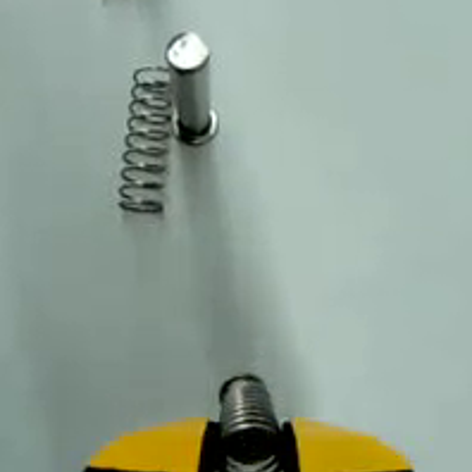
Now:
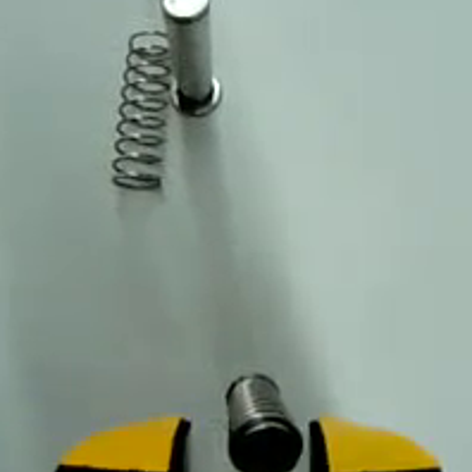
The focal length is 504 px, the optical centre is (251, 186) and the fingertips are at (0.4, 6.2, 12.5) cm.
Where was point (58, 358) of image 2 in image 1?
[69, 367]
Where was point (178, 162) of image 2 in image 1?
[178, 188]
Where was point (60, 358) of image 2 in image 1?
[72, 367]
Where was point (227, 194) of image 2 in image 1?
[223, 215]
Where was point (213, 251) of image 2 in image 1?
[210, 268]
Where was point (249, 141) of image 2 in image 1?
[243, 165]
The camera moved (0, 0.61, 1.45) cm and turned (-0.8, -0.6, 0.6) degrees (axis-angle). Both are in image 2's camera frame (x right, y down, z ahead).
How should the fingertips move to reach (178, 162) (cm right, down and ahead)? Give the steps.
Same point in image 1: (178, 188)
Lens distortion: small
With the camera's turn undone = (178, 188) rotated by (0.8, 0.6, -0.6) degrees = (183, 182)
Parallax in y = 182 - 162 = 20 px
Pixels from centre = 182 - 186 = -4 px
Depth = (focal length · move down - pixels from centre · move ahead) / parallax = (504 · 0.61 - (-4) · 1.45) / 20 = (307.44 - (-5.8)) / 20 = 313.24 / 20 = 15.7 cm
Right of the camera = (x - centre x) · depth / focal length = (178 - 251) · 15.7 / 504 = -2.3 cm
Down from the camera = (y - centre y) · depth / focal length = (162 - 186) · 15.7 / 504 = -0.7 cm
From the fingertips = (right, down, depth) - fingertips = (-2.3, -0.7, 15.7) - (0.4, 6.2, 12.5) = (-2.7, -6.9, 3.2) cm
Between the fingers? no
